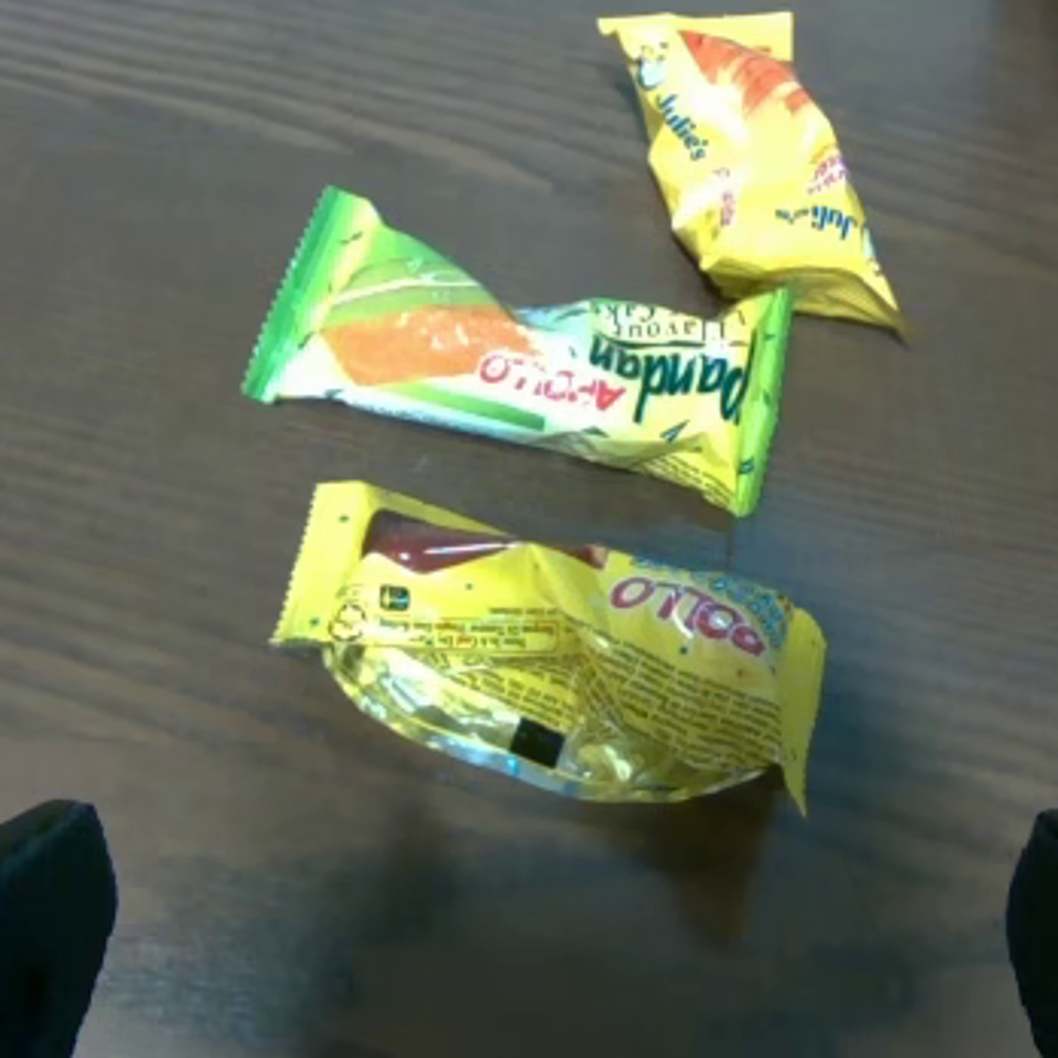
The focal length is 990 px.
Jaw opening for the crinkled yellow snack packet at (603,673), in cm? Something like 4.7 cm.
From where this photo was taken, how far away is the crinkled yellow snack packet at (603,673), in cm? It's roughly 18.4 cm from the lens.
